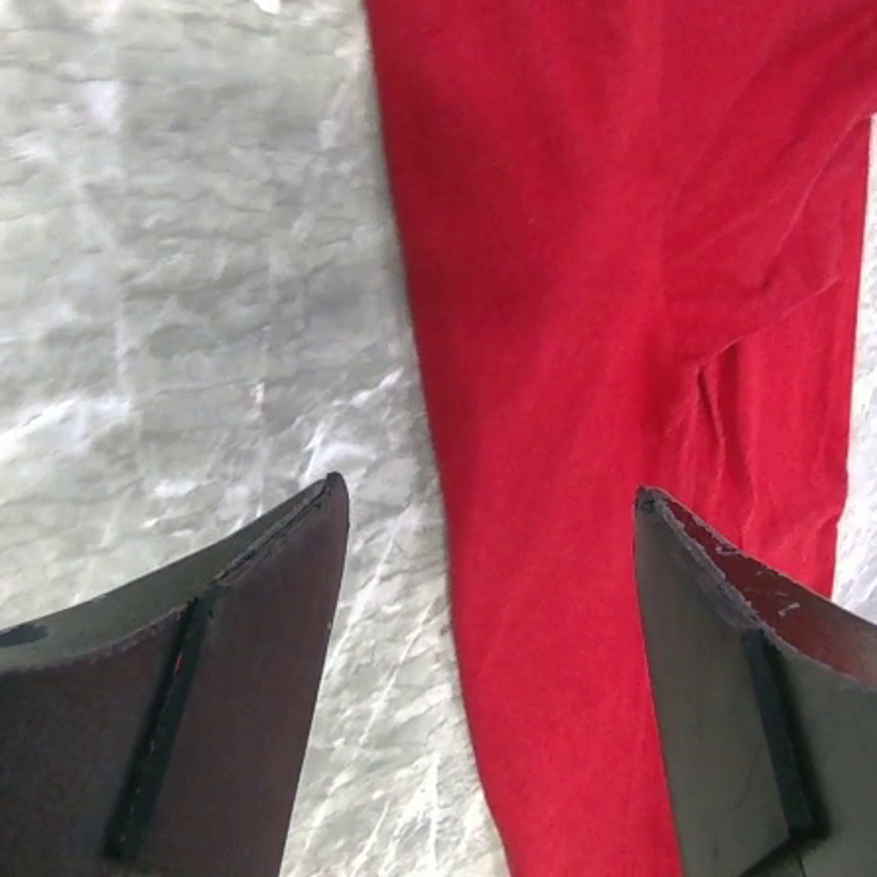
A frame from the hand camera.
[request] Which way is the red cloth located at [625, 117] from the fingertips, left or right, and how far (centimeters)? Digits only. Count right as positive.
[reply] 3.8
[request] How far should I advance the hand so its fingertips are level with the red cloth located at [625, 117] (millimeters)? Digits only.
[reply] 147
